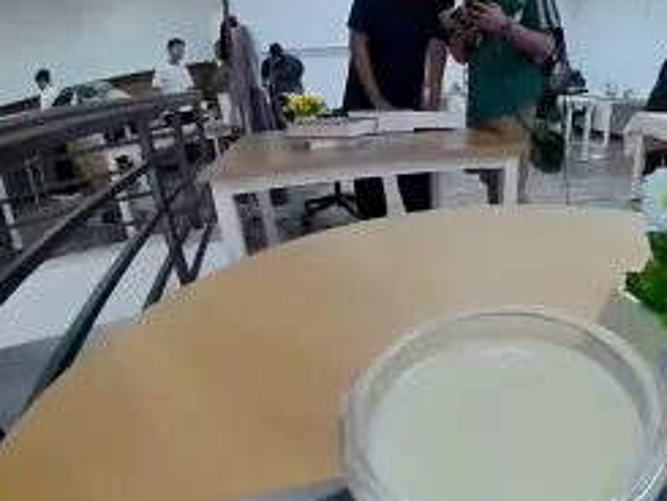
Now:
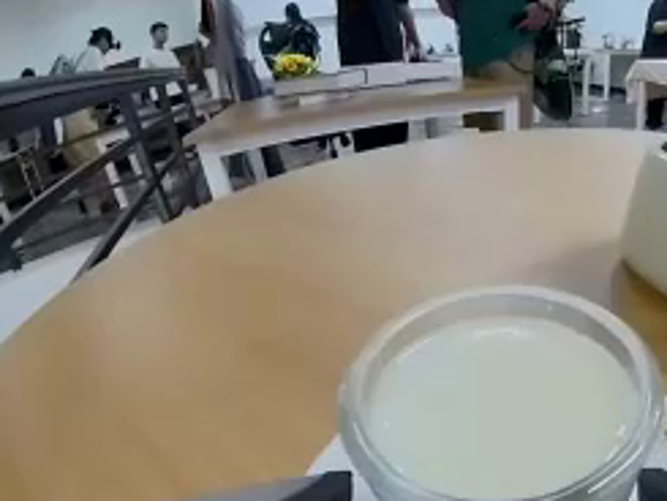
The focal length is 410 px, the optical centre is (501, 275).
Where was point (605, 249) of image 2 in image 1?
hidden
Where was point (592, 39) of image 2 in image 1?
[595, 87]
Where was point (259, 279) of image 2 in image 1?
[286, 355]
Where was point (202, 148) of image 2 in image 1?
[215, 185]
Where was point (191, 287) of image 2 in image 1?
[225, 356]
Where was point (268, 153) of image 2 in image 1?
[276, 194]
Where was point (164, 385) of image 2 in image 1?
[213, 450]
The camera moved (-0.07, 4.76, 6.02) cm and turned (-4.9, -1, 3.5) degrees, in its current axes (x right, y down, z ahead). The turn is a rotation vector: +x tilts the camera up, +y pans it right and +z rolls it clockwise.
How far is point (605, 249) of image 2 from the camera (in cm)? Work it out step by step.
Same point in image 1: hidden, so can't triangulate
Estimated depth ≈ 28.7 cm
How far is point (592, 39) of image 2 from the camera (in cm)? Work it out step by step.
Same point in image 1: (595, 87)
Lens distortion: too large to triangulate
Estimated depth ≈ 579.8 cm
